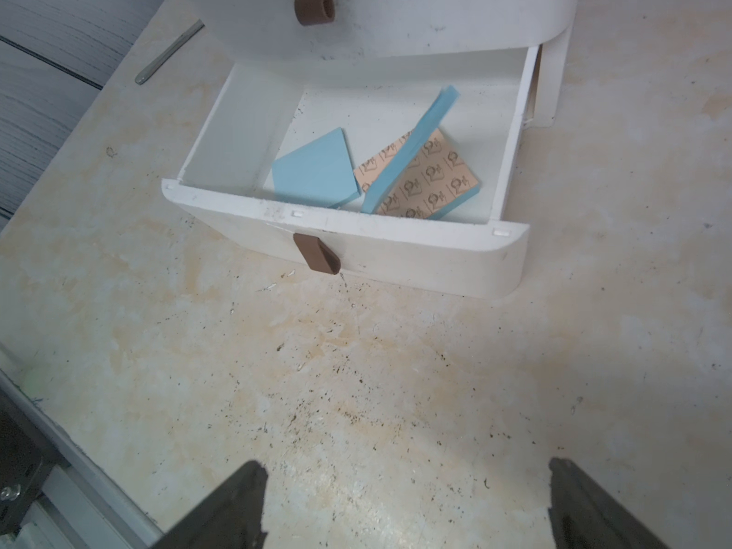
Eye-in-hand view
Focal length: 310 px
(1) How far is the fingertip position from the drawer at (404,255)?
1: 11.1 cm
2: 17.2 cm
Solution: 1: 11.1 cm
